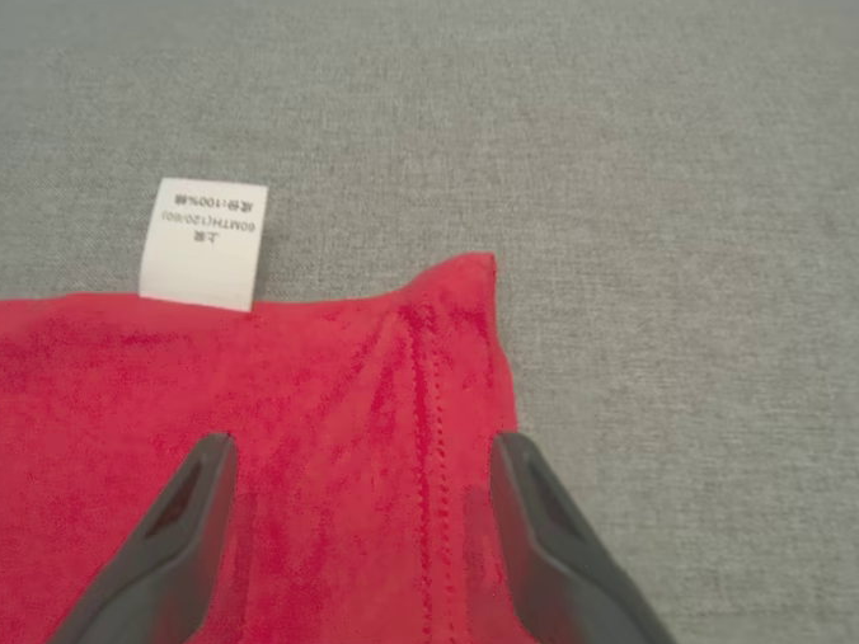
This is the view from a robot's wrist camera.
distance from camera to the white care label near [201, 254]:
14.1 cm.
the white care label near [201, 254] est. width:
2.5 cm.
